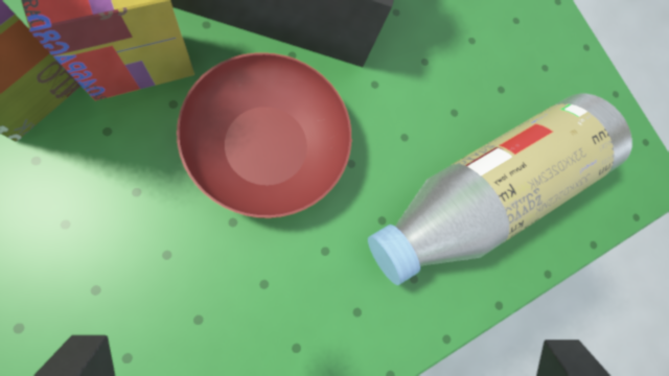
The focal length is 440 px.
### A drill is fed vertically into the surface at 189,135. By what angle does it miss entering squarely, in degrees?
56

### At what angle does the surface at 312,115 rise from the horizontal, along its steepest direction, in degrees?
35

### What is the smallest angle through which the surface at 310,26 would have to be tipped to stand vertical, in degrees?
0

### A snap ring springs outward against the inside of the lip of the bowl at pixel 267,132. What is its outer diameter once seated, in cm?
9.2

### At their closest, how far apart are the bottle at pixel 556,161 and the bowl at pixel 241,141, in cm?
3.3

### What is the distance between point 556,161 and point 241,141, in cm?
17.7

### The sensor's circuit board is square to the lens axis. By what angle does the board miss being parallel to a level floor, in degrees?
15

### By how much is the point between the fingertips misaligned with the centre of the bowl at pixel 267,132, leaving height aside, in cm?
10.0

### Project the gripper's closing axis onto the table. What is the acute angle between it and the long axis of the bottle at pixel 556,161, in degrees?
31

